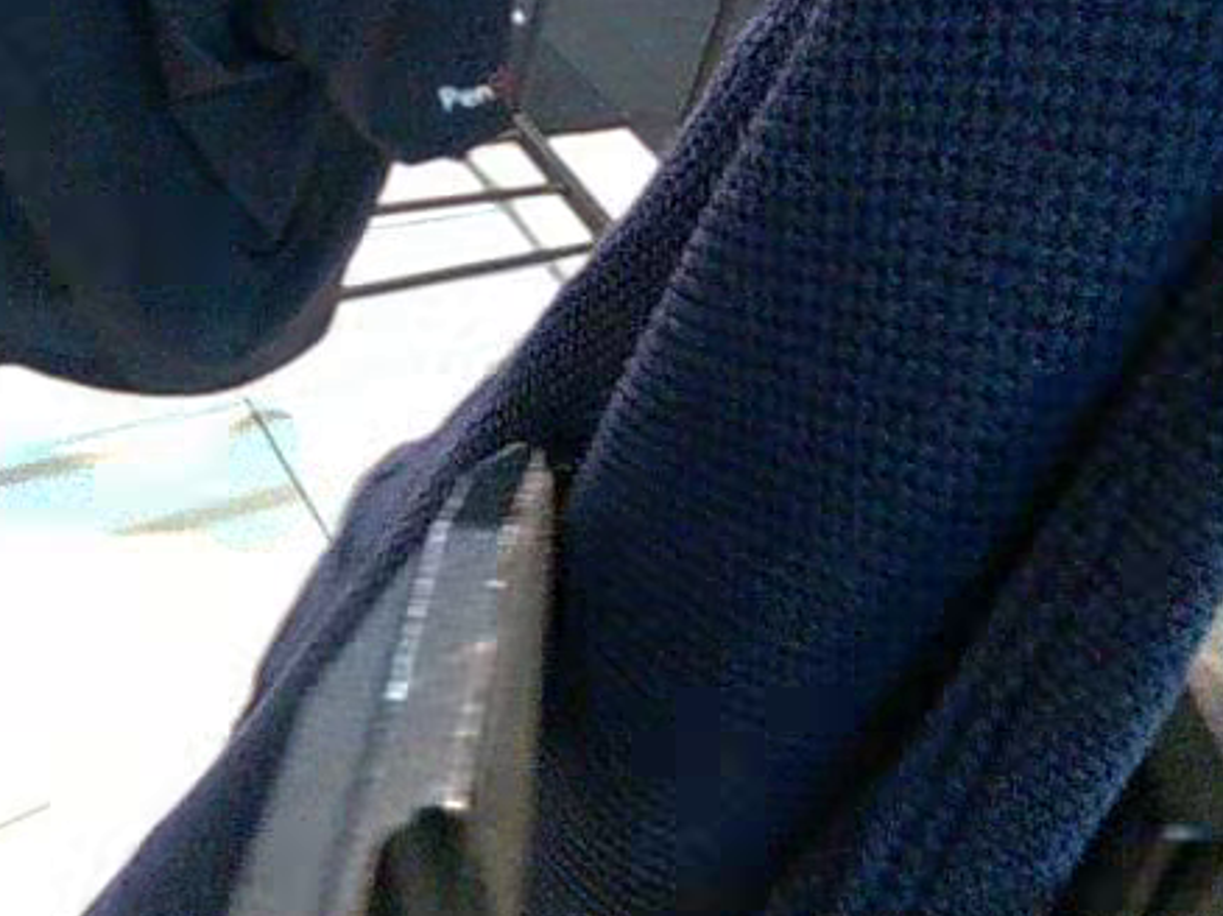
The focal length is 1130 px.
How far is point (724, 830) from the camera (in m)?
0.086
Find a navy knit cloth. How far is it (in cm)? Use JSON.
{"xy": [1107, 132], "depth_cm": 6.4}
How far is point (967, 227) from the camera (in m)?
0.068
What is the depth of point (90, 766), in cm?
78.5
